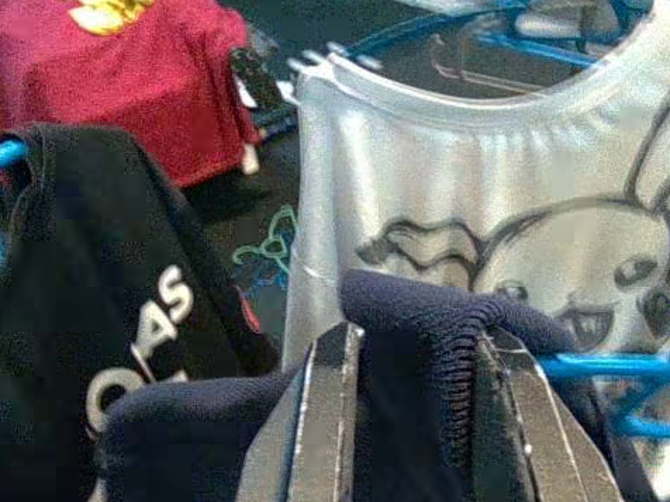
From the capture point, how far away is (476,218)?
0.461 m

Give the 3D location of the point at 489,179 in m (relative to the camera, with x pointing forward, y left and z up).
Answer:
(0.437, -0.118, 0.055)

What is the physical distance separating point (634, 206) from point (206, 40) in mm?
1168

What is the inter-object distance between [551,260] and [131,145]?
33.3cm

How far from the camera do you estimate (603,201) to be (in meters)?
0.428

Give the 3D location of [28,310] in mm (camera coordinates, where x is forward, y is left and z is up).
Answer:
(252, 130, -25)

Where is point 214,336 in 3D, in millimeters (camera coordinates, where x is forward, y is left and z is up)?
(392, 81, -58)

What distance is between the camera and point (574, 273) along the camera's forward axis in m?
0.473

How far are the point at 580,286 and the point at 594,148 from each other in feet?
0.432

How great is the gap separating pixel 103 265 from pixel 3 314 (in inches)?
2.36

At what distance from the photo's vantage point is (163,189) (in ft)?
1.137

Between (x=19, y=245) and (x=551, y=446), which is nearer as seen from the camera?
(x=551, y=446)

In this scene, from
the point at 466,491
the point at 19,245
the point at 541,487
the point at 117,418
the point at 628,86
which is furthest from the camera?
the point at 628,86

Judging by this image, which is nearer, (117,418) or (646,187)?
(117,418)

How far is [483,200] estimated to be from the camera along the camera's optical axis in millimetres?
448

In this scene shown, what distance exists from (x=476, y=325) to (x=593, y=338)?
467mm

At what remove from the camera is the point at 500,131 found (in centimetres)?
41.4

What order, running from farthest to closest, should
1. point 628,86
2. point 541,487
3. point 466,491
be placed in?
point 628,86 → point 466,491 → point 541,487

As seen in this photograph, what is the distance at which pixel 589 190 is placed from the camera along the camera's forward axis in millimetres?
425

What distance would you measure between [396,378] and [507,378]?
29 mm

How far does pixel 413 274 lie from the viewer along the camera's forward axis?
50.2 cm

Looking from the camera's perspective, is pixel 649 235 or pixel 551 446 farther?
pixel 649 235

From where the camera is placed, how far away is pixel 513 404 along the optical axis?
7.9cm
